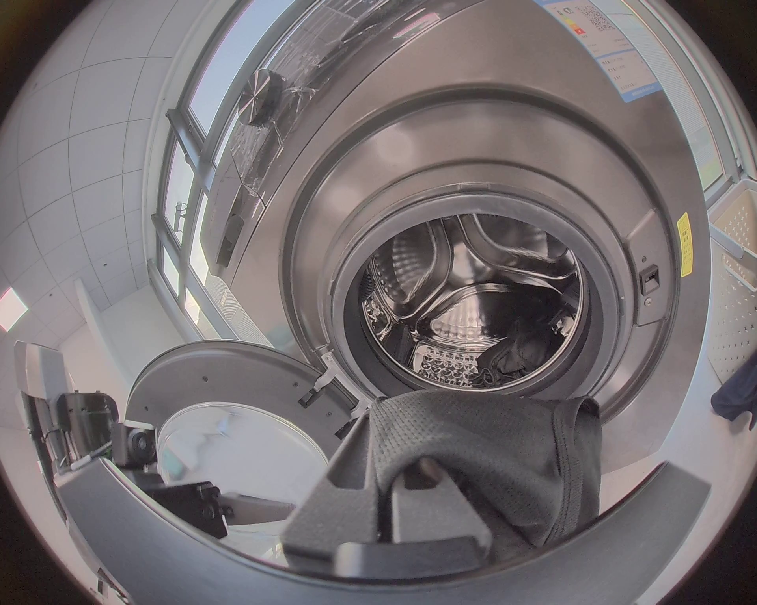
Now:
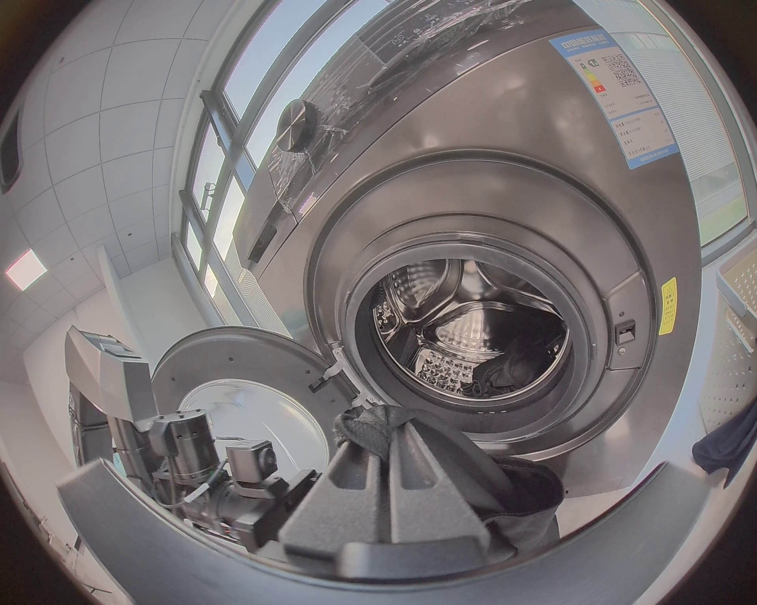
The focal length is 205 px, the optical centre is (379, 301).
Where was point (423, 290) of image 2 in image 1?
[412, 284]
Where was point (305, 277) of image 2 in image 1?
[280, 273]
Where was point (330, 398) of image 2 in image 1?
[326, 411]
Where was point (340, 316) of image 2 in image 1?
[325, 312]
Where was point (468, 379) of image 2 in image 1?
[473, 370]
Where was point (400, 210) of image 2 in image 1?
[383, 170]
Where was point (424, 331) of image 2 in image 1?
[418, 326]
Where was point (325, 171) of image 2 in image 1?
[293, 138]
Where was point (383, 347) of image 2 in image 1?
[378, 345]
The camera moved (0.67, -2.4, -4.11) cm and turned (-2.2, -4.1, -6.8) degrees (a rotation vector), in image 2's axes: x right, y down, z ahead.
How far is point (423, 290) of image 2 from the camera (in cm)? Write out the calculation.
Match in image 1: (412, 284)
Lens distortion: small
With the camera's turn undone = (412, 284) rotated by (2.2, 4.1, 6.8) degrees = (430, 281)
Parallax in y = 281 − 290 = -9 px, too small to triangulate
Depth ≈ 54.7 cm
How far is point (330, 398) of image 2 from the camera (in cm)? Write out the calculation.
Match in image 1: (326, 411)
Lens distortion: too large to triangulate
Depth ≈ 32.4 cm
